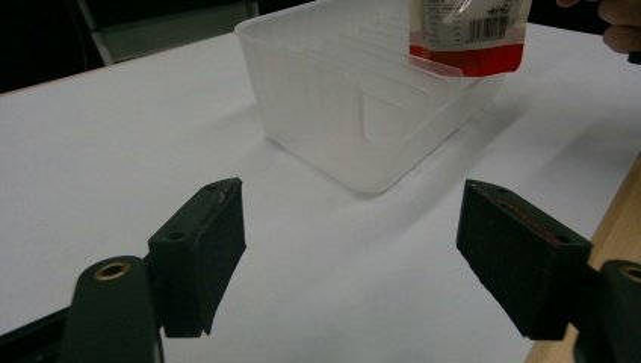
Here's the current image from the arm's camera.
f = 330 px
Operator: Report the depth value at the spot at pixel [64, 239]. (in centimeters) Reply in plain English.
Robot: From the viewpoint of this photo, the spot at pixel [64, 239] is 21.2 centimeters away.
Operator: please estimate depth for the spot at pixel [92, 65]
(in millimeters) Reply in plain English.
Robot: The depth of the spot at pixel [92, 65] is 1451 millimeters.
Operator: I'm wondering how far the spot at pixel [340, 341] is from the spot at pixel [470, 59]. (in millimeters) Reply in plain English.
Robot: The distance of the spot at pixel [470, 59] from the spot at pixel [340, 341] is about 223 millimeters.
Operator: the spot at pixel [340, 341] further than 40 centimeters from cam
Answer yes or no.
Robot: No
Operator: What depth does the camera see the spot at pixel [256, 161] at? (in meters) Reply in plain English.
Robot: The camera is separated from the spot at pixel [256, 161] by 0.269 meters.
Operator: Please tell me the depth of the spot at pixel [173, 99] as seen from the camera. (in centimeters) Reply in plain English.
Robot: The spot at pixel [173, 99] lies at roughly 34.8 centimeters from the camera.
